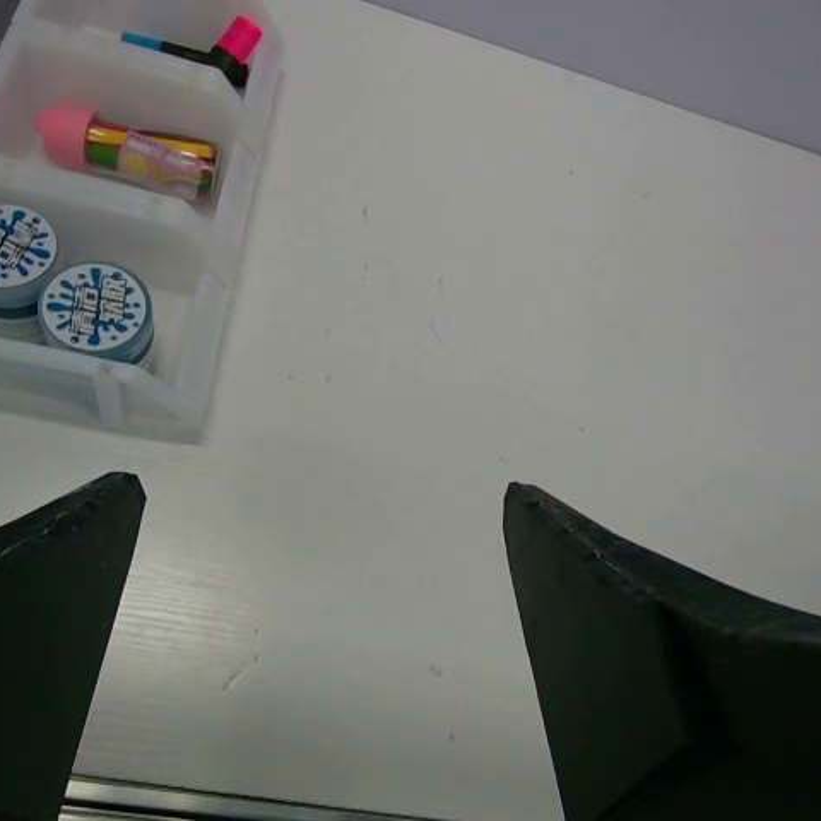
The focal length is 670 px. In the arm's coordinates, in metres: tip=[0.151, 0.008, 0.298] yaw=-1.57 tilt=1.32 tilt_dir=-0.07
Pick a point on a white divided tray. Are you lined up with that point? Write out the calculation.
White divided tray: at (62, 52)
Spot straight below the gripper: (217, 639)
Gap right in the picture ≈ -0.143 m
Gap up in the picture ≈ 0.368 m
Picture right, in the arm's axes = (cos(yaw), sin(yaw)) = (cos(-1.57), sin(-1.57)) = (0.001, -1.000)
Picture up, in the arm's axes = (-sin(yaw), cos(yaw)) = (1.000, 0.001)
Move = gap right · picture right + gap up · picture up = -0.143 · (0.001, -1.000) + 0.368 · (1.000, 0.001) = (0.368, 0.143) m
New position = tip + move = (0.151, 0.008) + (0.368, 0.143) = (0.519, 0.151) m
Length of the move = √(0.368² + 0.143²) = 0.395 m
Lined up (within 0.02 m)? 0.395 ≥ 0.02, so no
